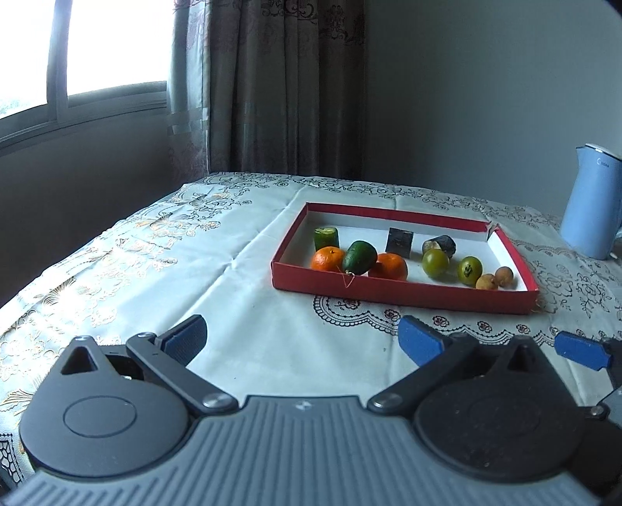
Query: Is the spot at pixel (85, 156) out past 46 centimeters from the camera?
[A] No [B] Yes
Result: [B]
Query: which is nearer, the spot at pixel (367, 225) or the spot at pixel (263, 196)
[A] the spot at pixel (367, 225) [B] the spot at pixel (263, 196)
Result: [A]
Query: farther from camera: the spot at pixel (524, 352) or the spot at pixel (325, 93)?
[A] the spot at pixel (524, 352) [B] the spot at pixel (325, 93)
Result: [B]
Query: What distance is there between the spot at pixel (325, 93) and the spot at pixel (524, 352)?
[A] 125.9 centimeters [B] 88.0 centimeters
Result: [A]
Query: Give me the depth of the spot at pixel (418, 276).
[A] 52.1 centimeters [B] 80.4 centimeters [C] 33.7 centimeters [D] 21.8 centimeters
Result: [C]
Query: Could you estimate how far the spot at pixel (468, 142) is from the camera?
[A] 102.6 centimeters [B] 157.9 centimeters [C] 374.5 centimeters [D] 243.2 centimeters
Result: [A]
Query: If you stretched a string from the spot at pixel (367, 225) straight to the spot at pixel (85, 156), how long would it be?
[A] 79.1 centimeters [B] 54.1 centimeters
Result: [A]
